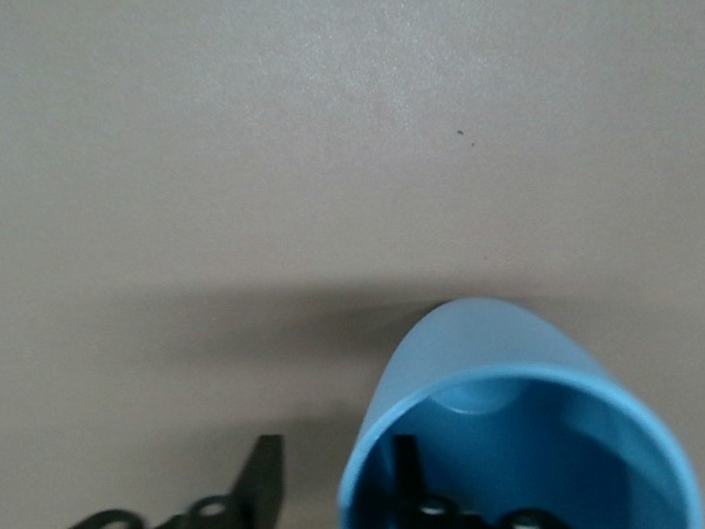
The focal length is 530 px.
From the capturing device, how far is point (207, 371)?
0.698 feet

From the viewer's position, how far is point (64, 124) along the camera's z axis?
0.649 feet

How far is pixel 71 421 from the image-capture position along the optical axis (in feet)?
0.717

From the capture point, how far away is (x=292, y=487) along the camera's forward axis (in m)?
0.220

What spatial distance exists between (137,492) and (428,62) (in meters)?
0.209

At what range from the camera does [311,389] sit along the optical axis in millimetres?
213

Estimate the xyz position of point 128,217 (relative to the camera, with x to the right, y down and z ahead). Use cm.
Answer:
(-8.5, -1.8, 20.3)

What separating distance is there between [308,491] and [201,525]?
0.117 metres

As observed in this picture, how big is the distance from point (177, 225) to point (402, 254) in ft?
0.284

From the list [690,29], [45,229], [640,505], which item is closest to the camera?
[640,505]

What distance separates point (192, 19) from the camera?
7.48 inches

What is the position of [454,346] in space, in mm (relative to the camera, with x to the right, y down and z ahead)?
(28, 23, 146)

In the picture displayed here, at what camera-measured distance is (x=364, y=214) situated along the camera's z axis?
200mm

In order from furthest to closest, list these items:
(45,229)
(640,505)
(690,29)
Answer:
(45,229)
(690,29)
(640,505)

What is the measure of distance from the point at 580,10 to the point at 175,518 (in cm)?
20.2

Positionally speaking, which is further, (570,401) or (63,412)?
(63,412)

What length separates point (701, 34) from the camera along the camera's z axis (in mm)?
185

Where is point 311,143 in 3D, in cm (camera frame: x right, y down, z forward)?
(-1.5, -4.5, 19.6)

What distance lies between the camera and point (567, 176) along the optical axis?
19.5cm

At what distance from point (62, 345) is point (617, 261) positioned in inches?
8.69

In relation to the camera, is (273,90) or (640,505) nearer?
(640,505)

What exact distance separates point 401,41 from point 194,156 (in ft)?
0.284

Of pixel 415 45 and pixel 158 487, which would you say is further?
pixel 158 487
